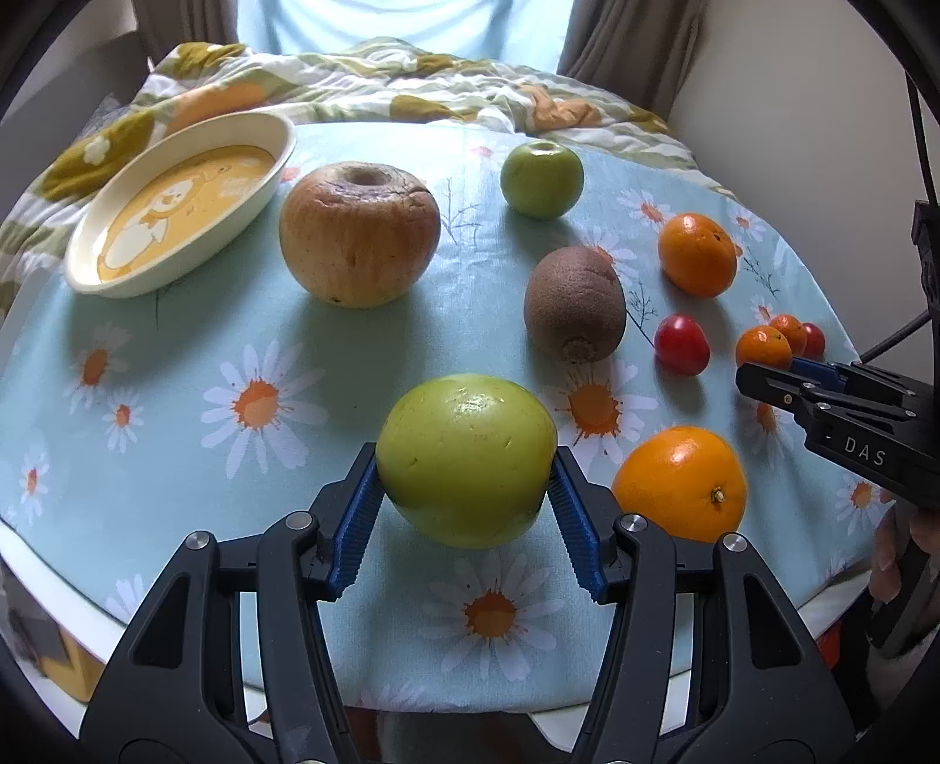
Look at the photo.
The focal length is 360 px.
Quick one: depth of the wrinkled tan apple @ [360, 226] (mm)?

About 121 millimetres.

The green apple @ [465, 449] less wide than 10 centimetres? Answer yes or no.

Yes.

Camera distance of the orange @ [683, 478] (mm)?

About 103 millimetres.

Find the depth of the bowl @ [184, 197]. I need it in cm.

About 19.2 centimetres.

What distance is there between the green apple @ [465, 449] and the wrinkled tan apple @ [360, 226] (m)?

About 0.087 metres.

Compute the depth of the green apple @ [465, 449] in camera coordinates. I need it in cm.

About 8.9 centimetres.

